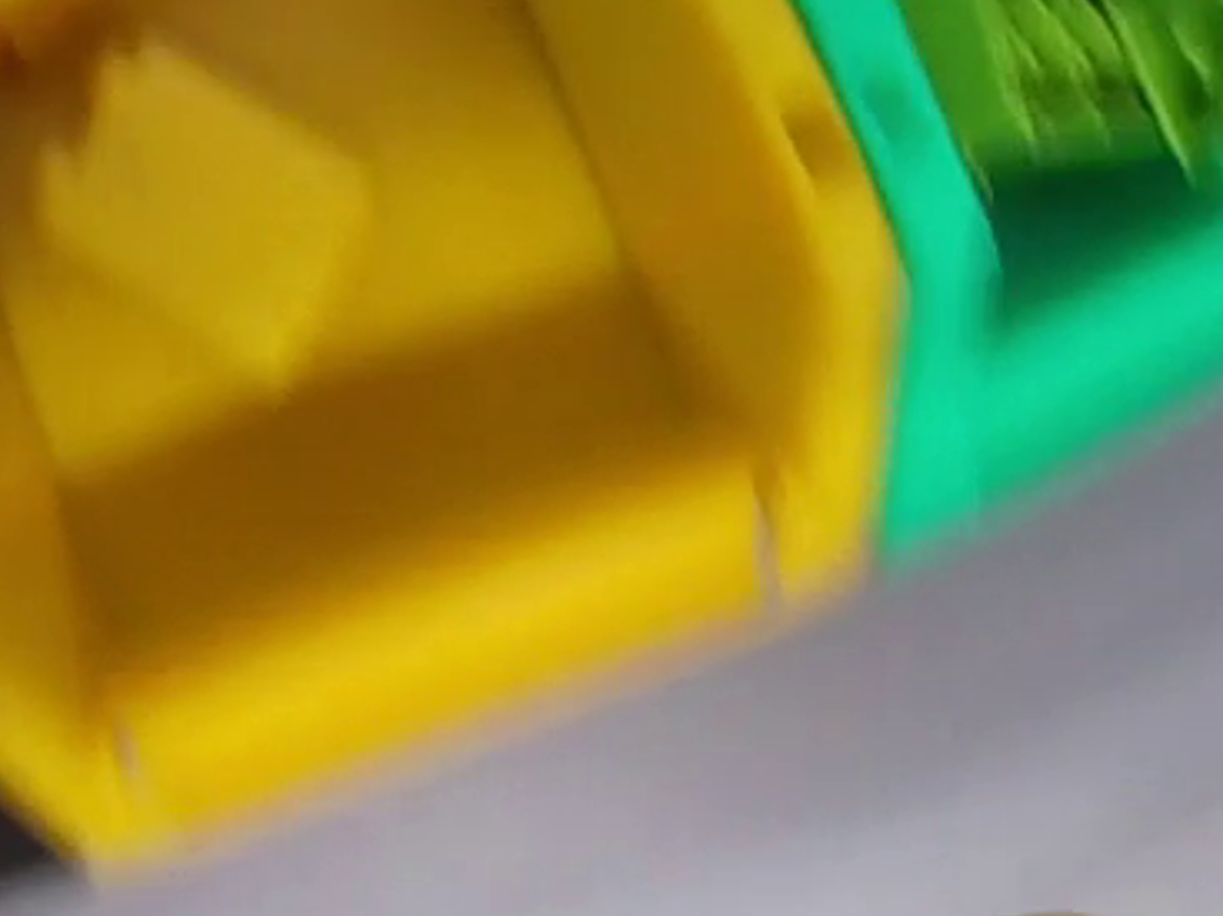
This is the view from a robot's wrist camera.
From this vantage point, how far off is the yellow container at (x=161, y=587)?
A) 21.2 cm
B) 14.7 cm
A
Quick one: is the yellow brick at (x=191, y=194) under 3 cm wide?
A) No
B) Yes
A
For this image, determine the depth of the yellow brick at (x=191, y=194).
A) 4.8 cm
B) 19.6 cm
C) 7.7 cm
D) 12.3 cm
B
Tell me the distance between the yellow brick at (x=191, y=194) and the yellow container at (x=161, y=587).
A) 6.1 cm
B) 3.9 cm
A
